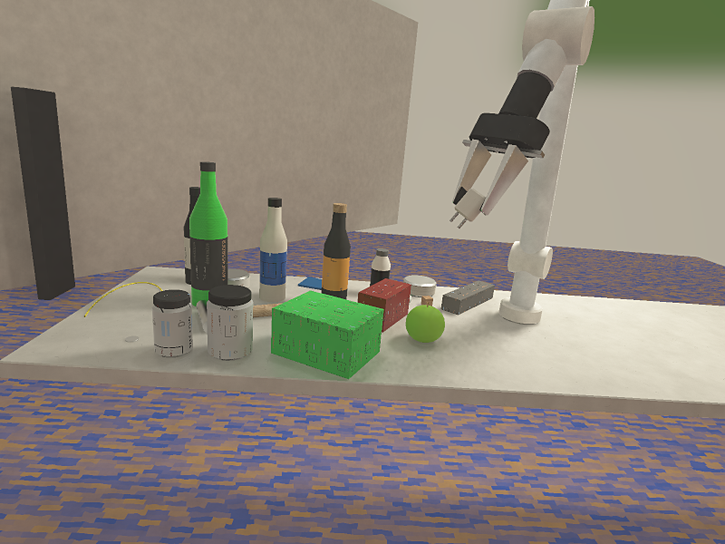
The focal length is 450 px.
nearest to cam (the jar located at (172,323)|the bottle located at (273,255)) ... The jar
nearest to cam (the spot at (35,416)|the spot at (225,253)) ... The spot at (225,253)
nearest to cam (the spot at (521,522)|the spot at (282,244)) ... The spot at (282,244)
